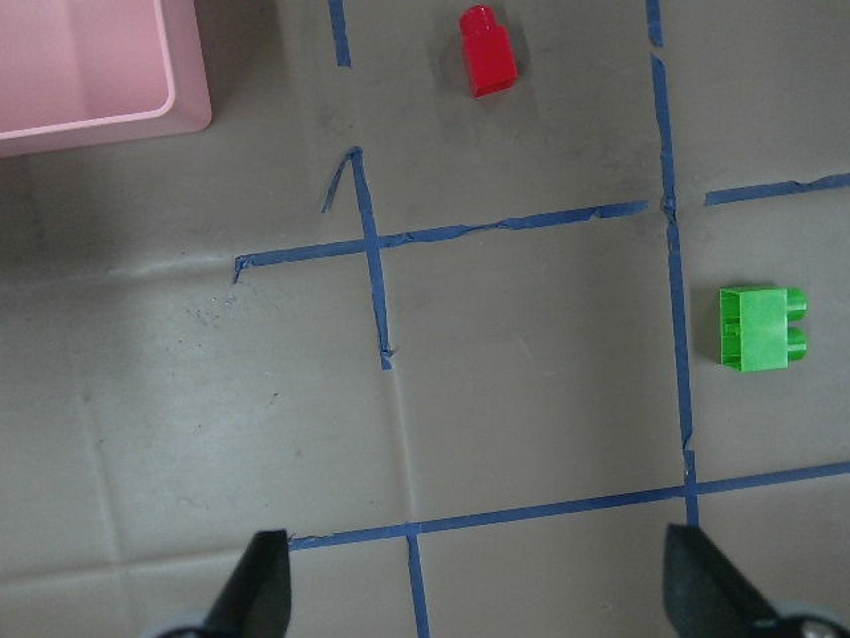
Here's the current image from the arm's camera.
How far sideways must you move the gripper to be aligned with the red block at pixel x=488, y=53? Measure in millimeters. About 30 millimeters right, I think.
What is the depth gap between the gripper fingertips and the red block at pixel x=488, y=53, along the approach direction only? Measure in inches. Roughly 11.9 inches ahead of the tips.
